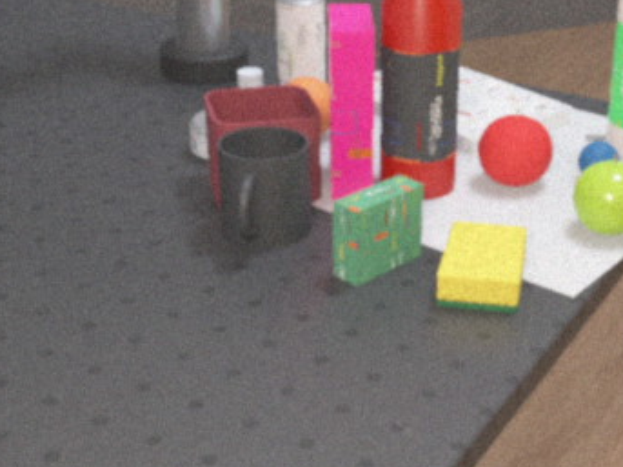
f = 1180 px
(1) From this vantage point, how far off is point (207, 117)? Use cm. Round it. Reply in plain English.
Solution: Its depth is about 115cm.
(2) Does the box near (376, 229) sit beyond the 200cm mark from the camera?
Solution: Nope.
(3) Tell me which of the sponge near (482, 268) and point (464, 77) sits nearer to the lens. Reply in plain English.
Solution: Going with the sponge near (482, 268).
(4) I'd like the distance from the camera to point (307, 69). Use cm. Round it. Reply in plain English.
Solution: Somewhere near 133cm.
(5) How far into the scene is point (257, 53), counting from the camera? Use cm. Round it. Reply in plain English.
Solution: It's 156cm away.
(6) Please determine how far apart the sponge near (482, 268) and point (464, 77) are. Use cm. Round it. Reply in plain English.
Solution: Just about 51cm.
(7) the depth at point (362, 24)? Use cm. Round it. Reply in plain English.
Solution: Point (362, 24) sits about 109cm away.
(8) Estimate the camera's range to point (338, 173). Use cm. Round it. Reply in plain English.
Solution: Estimated at 114cm.
